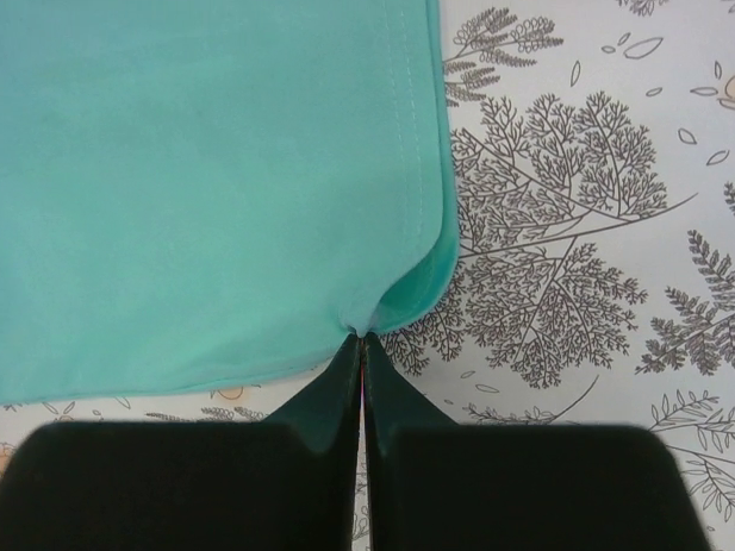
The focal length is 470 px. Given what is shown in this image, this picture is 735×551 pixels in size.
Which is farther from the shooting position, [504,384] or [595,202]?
[504,384]

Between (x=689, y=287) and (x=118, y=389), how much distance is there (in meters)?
0.236

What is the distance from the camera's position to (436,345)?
18.3 cm

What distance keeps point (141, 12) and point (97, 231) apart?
8.6cm

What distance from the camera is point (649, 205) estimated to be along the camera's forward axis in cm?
15.9

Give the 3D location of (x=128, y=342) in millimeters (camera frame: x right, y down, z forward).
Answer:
(-105, 29, 203)

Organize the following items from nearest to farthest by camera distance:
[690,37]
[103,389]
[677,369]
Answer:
[690,37]
[677,369]
[103,389]

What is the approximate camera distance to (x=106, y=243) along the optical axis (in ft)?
0.635

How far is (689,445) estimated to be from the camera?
0.176m

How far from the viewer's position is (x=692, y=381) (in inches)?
6.72

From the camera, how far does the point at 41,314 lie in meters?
0.208

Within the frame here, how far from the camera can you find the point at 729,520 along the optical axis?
7.12 inches

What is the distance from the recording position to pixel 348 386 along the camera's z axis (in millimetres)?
97

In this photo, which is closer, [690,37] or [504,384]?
[690,37]

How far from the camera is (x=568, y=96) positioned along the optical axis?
155 mm

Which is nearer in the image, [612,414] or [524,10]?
[524,10]

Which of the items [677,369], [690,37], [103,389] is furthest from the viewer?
[103,389]

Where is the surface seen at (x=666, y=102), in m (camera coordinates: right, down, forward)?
(0.097, -0.056, 0.151)

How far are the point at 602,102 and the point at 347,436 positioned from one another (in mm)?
142

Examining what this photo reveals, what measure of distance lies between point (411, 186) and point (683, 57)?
3.70 inches

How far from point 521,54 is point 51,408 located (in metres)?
0.253

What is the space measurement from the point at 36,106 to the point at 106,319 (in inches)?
3.54

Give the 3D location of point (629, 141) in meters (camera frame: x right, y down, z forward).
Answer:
(0.087, -0.045, 0.155)
